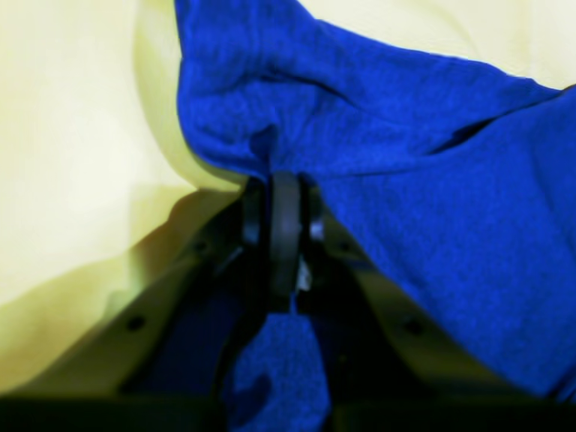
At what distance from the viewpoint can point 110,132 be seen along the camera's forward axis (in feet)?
0.32

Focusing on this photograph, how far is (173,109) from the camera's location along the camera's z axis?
0.11 meters

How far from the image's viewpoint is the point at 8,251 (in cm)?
8.8

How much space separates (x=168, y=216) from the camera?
11.2 centimetres

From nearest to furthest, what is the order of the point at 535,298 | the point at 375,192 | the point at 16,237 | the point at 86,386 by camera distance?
the point at 86,386
the point at 16,237
the point at 375,192
the point at 535,298

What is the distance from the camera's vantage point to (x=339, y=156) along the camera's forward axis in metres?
0.14

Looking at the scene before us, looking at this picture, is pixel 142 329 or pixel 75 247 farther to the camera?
pixel 75 247

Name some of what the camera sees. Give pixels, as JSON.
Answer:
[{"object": "blue fabric", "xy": [432, 209]}]

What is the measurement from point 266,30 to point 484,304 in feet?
0.68

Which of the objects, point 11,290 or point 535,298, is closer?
point 11,290

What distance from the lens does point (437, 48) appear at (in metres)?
0.19

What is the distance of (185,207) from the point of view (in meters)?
0.12

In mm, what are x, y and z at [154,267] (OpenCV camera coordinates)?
(-46, 18, 111)

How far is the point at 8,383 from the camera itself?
0.09m

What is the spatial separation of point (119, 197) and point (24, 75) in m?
0.04

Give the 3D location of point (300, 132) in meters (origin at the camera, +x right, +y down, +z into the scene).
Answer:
(0.005, -0.034, 0.134)

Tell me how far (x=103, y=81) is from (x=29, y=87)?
0.061 ft

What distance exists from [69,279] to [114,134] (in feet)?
0.15
